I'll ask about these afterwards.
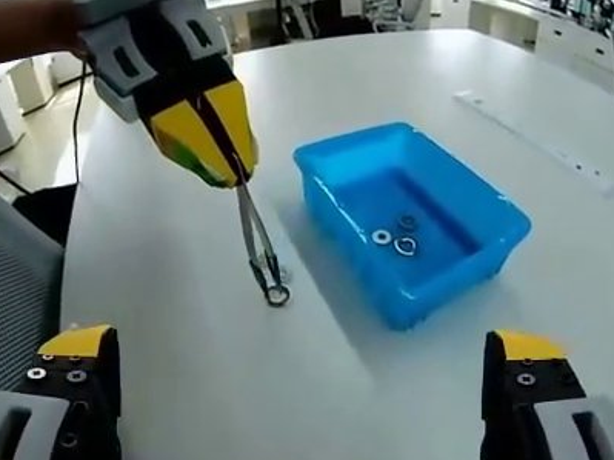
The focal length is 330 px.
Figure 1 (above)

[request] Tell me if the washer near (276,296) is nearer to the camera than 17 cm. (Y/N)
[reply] N.
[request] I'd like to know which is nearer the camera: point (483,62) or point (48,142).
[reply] point (483,62)
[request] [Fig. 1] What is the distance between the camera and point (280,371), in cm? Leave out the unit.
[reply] 19
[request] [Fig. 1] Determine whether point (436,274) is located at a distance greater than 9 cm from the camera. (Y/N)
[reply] Y.
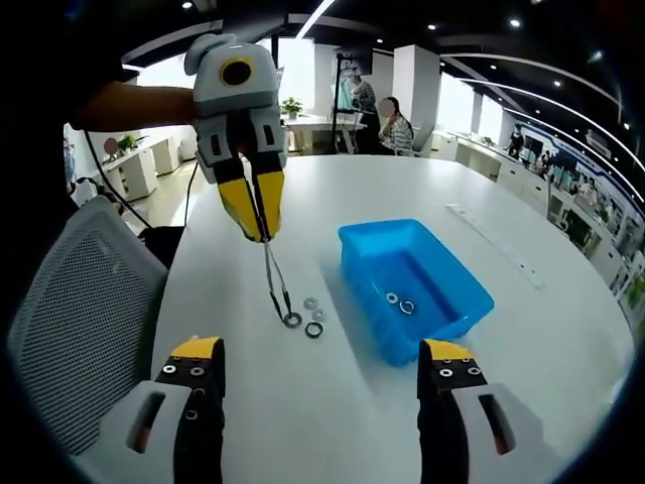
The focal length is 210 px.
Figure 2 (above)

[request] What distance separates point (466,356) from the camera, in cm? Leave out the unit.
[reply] 10
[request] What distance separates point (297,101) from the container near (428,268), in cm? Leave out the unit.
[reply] 320
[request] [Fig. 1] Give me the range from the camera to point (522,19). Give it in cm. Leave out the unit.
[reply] 217
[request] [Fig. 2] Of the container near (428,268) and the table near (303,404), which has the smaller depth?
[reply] table
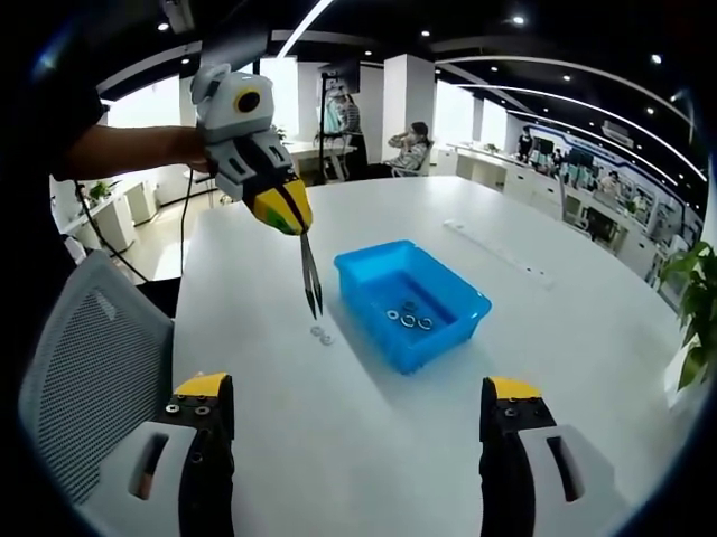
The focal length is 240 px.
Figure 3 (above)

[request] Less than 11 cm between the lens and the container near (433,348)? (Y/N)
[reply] N.
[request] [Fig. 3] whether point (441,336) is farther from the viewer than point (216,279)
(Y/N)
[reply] N.
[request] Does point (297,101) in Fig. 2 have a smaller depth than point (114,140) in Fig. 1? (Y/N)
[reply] N.
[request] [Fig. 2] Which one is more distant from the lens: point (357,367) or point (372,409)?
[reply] point (357,367)
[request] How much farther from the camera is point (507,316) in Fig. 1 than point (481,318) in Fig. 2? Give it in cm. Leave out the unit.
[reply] 5
